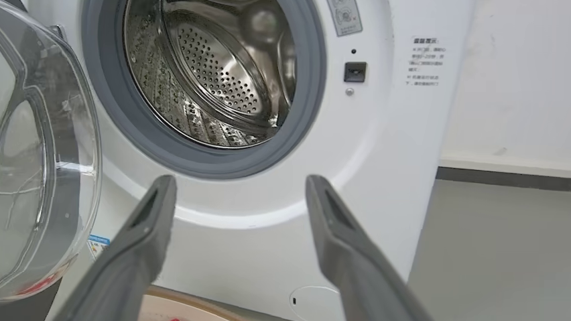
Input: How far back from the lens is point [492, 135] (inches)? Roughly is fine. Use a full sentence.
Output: The distance from the camera to point [492, 135] is 38 in.
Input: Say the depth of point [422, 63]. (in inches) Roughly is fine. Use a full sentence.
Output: The camera is separated from point [422, 63] by 14 in.
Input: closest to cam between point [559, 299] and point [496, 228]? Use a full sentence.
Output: Of point [559, 299] and point [496, 228], the camera is closer to point [559, 299].
